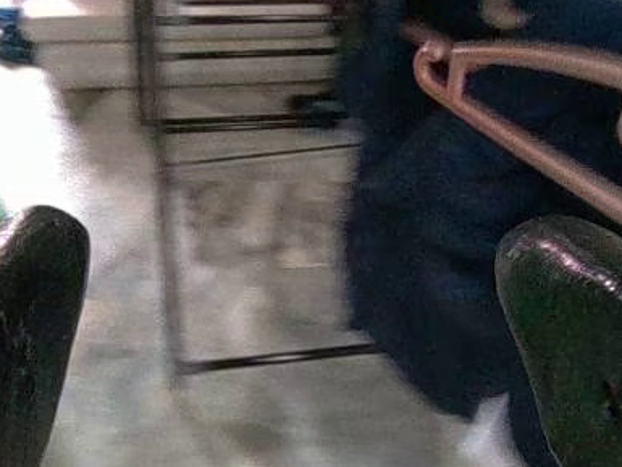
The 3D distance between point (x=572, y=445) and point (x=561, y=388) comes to 7 mm.
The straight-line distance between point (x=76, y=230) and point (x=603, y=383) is 71 mm.
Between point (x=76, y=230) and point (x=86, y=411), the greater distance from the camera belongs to point (x=86, y=411).
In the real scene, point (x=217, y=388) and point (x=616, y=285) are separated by 1013 mm, point to point.
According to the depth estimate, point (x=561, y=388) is 88 mm from the camera.
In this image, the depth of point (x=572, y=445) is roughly 86 mm.
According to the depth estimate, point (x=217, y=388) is 1045 mm from the camera.
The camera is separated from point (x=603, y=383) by 79 mm.
